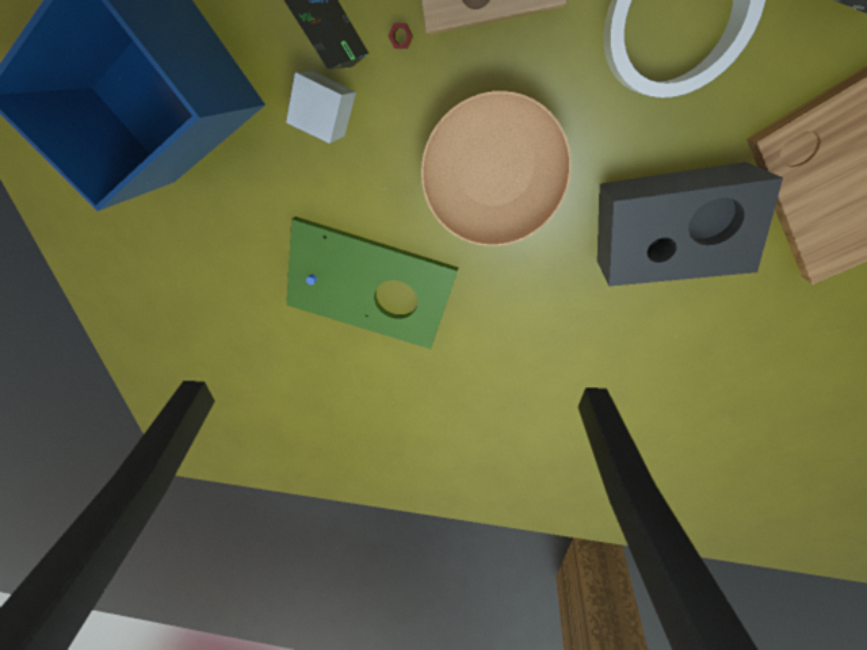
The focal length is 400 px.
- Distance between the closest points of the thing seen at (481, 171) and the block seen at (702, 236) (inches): 1.3
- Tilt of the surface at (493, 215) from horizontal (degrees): 35
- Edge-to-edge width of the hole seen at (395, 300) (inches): 1.9
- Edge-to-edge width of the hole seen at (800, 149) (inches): 1.0
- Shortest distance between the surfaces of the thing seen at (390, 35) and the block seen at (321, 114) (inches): 1.9
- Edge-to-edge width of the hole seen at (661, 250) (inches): 0.9
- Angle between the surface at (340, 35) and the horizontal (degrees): 72
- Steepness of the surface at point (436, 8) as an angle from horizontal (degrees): 0
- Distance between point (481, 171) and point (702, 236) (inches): 7.6
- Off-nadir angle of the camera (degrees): 35
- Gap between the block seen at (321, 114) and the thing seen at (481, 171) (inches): 2.9
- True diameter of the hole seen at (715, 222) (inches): 1.5
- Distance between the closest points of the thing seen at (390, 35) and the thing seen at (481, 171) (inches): 2.3
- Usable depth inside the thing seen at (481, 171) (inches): 1.4
